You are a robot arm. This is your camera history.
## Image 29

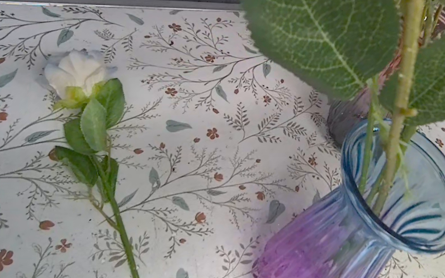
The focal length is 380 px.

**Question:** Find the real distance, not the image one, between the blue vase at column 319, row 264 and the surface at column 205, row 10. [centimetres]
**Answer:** 46.5 cm.

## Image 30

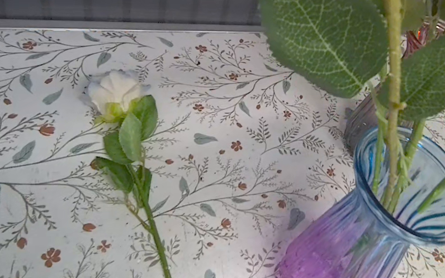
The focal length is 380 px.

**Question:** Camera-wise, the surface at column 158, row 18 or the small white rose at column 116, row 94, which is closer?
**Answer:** The small white rose at column 116, row 94.

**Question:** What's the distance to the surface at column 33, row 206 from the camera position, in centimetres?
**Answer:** 45.7 cm.

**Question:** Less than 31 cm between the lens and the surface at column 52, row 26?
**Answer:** No.

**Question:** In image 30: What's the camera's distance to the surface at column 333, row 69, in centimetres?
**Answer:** 14.4 cm.

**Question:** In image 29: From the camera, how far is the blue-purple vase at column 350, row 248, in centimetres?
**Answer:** 28.1 cm.

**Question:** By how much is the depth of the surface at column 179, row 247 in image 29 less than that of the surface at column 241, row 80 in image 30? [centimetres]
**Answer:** 19.5 cm.

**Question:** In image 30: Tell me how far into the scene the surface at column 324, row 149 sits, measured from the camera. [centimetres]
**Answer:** 56.9 cm.

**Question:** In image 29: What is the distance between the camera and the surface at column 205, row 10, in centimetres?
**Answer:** 65.0 cm.

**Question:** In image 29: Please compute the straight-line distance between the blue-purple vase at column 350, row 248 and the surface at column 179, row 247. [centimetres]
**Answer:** 20.2 cm.

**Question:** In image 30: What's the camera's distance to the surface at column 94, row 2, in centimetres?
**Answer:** 65.0 cm.

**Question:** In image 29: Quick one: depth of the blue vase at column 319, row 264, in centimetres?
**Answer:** 31.4 cm.

